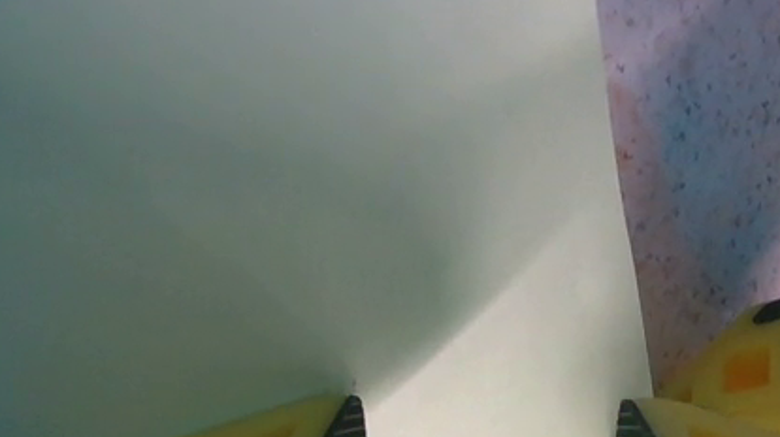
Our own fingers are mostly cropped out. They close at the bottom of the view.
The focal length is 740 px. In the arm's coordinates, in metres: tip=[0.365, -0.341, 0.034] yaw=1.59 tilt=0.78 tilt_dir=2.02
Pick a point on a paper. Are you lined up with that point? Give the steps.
Paper: pixel (268, 155)
Spot straight below the gripper: (401, 378)
Gap right in the image ~ -0.019 m
Gap up in the image ~ 0.036 m
Image right, in the arm's axes = (cos(yaw), sin(yaw)) = (cos(1.59), sin(1.59)) = (-0.019, 1.000)
Image up, in the arm's axes = (-sin(yaw), cos(yaw)) = (-1.000, -0.019)
Move = gap right * image right + gap up * image up = -0.019 * (-0.019, 1.000) + 0.036 * (-1.000, -0.019) = (-0.036, -0.020) m
Goal = tip + move = (0.365, -0.341) + (-0.036, -0.020) = (0.329, -0.361) m
Distance to move = sqrt((-0.036)**2 + (-0.020)**2) = 0.041 m
Lined up (within 0.02 m)? 0.041 >= 0.02, so no
